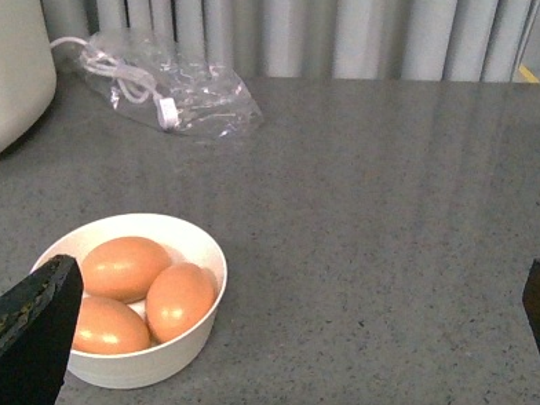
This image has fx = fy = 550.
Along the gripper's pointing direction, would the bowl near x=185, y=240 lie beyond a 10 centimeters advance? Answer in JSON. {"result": true}
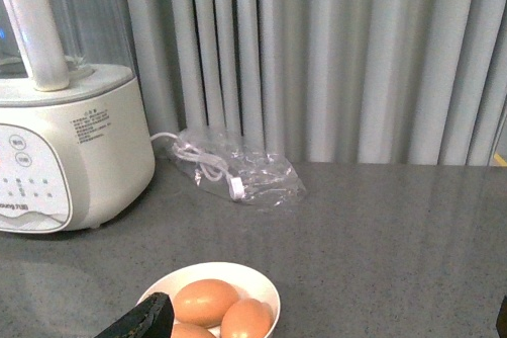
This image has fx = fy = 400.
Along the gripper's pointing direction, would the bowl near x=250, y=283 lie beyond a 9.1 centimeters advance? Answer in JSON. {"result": true}
